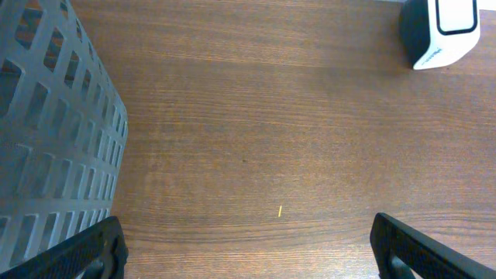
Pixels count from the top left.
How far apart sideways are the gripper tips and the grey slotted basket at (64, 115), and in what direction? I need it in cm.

13.8 cm left

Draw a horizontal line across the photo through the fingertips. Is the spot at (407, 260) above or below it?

below

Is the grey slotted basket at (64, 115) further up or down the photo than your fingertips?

up

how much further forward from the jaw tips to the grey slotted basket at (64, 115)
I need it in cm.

10.5 cm

